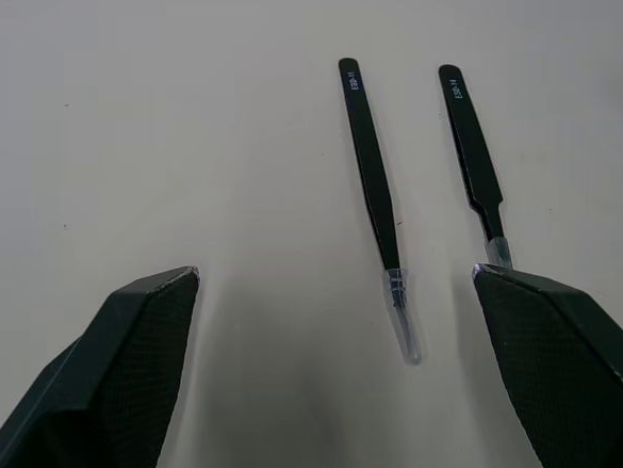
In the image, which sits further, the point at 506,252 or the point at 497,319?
the point at 506,252

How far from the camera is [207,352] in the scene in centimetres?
10.8

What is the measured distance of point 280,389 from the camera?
0.340 ft

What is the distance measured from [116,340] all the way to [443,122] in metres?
0.140

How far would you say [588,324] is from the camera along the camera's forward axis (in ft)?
0.215

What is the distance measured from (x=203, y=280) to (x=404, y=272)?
5.8cm

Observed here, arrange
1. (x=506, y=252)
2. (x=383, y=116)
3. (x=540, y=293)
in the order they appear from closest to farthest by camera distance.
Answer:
(x=540, y=293), (x=506, y=252), (x=383, y=116)

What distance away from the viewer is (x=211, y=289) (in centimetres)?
11.9

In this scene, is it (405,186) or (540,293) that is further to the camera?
(405,186)

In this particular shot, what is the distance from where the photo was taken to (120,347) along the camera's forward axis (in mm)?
61

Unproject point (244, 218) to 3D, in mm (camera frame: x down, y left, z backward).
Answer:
(-5, 22, -134)

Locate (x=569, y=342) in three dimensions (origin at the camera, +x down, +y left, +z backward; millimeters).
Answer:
(17, -41, -66)

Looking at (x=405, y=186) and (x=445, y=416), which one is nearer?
(x=445, y=416)

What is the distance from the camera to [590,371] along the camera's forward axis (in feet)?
0.204

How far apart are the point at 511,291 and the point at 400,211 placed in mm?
57

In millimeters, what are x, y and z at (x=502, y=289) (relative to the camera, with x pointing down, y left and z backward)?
(12, -40, -88)

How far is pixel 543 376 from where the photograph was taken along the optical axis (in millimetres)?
74

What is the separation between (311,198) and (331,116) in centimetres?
4.0

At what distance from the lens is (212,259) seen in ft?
0.409

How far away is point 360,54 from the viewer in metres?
0.182

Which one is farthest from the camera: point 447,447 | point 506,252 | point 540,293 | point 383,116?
point 383,116

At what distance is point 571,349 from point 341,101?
125mm

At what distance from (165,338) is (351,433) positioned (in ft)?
0.165
